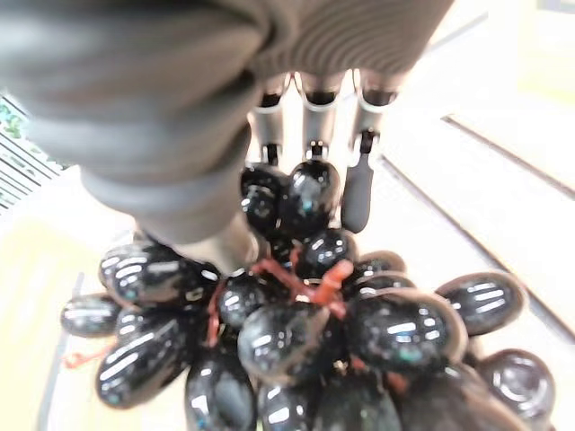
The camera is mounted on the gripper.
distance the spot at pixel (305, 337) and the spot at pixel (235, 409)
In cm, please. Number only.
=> 3.5
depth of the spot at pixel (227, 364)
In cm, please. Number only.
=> 7.6
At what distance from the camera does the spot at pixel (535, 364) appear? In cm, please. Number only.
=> 7.0
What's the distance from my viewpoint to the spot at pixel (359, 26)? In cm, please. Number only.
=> 4.9
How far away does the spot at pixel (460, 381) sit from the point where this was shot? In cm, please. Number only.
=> 6.1
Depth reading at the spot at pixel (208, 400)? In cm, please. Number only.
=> 7.8
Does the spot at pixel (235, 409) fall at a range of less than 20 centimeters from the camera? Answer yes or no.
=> yes
